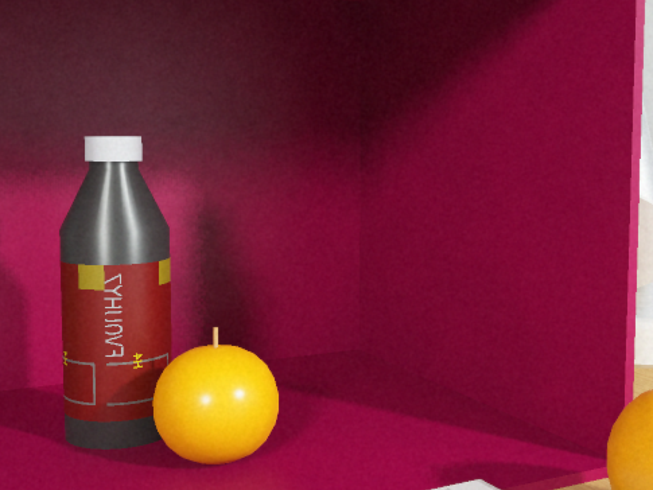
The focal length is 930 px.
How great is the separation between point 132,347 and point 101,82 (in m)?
0.212

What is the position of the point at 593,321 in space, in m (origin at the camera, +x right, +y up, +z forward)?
(0.140, -0.040, 0.482)

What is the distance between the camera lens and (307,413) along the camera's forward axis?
1.837ft

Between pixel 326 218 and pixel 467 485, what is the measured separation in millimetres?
328

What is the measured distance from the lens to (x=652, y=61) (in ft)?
8.318

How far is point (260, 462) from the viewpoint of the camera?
47.7 cm

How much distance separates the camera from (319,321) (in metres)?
0.713

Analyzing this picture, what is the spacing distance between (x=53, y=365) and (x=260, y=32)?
27.2cm

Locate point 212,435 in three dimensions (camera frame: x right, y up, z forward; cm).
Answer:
(-5.5, -9.1, 45.0)

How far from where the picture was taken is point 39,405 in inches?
22.97

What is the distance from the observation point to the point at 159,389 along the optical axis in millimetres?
465

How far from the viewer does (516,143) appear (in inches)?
21.01

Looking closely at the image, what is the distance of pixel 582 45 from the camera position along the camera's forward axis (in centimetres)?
47.8

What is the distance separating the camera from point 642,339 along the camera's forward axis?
0.679 metres

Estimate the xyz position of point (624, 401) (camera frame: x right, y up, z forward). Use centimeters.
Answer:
(15.1, -8.0, 46.4)

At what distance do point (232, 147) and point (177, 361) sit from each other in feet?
0.777
